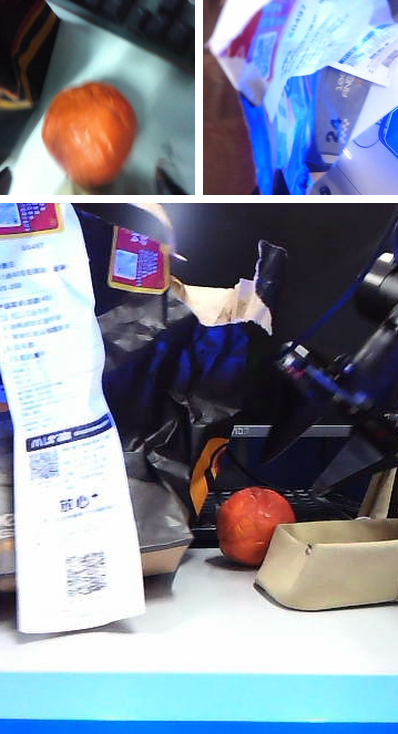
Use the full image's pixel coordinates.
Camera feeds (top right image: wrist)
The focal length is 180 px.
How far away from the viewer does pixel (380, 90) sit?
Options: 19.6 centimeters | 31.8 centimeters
31.8 centimeters
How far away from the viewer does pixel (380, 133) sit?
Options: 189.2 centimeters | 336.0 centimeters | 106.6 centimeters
106.6 centimeters
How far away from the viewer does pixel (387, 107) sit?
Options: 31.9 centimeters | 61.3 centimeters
31.9 centimeters
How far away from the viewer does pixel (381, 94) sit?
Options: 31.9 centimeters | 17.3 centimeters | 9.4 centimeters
31.9 centimeters
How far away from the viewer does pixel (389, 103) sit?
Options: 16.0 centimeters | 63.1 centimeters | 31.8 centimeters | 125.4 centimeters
31.8 centimeters
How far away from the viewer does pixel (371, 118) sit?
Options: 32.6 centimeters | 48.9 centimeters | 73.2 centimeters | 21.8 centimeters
32.6 centimeters
